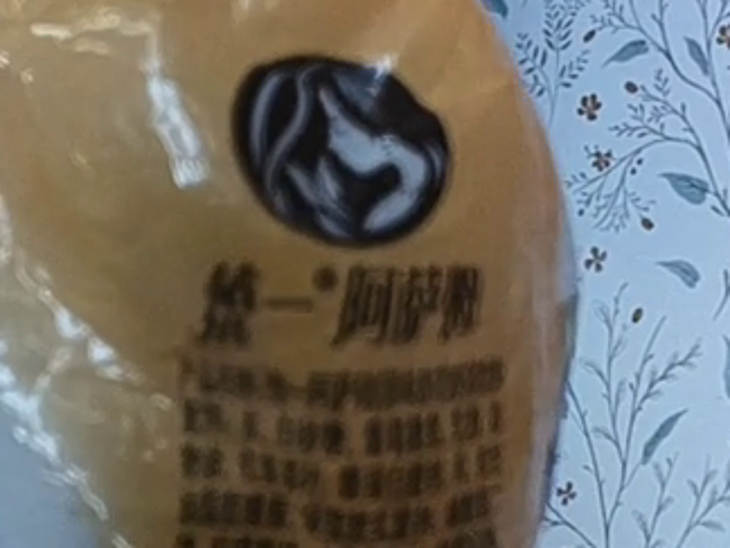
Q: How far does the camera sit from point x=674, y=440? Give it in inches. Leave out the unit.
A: 14.4
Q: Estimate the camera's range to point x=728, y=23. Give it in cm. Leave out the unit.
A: 38.5
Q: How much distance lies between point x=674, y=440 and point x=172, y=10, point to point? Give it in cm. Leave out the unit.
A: 38.0
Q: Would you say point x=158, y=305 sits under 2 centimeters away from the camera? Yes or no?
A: No
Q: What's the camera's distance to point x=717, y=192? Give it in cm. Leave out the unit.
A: 37.7
